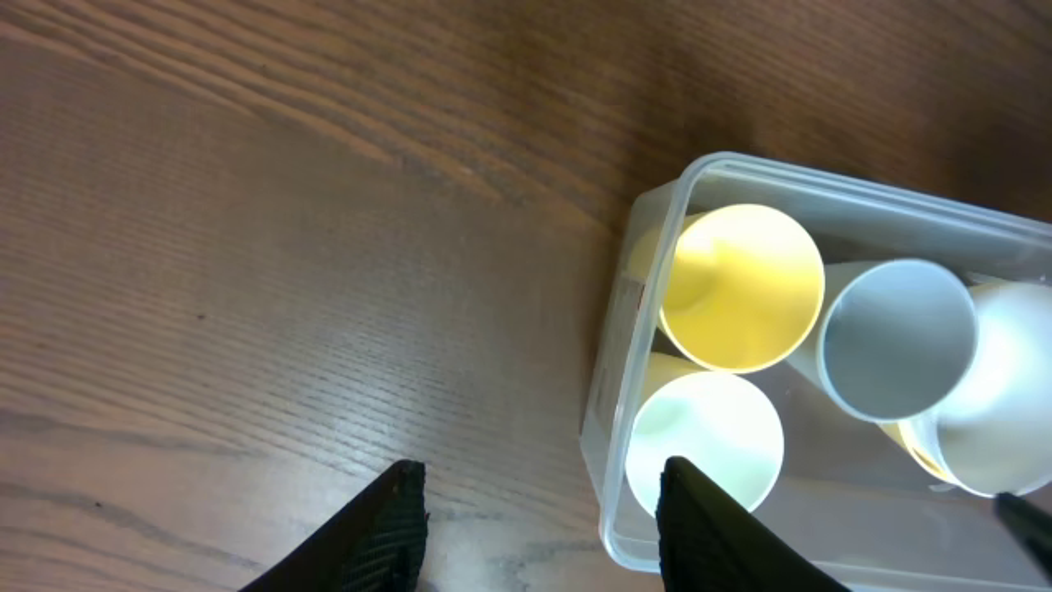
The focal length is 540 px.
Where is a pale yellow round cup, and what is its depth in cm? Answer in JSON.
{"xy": [747, 278], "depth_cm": 28.5}
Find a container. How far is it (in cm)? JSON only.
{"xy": [896, 533], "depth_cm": 36.8}
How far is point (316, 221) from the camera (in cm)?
29.3
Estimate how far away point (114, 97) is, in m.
0.272
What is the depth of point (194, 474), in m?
0.302
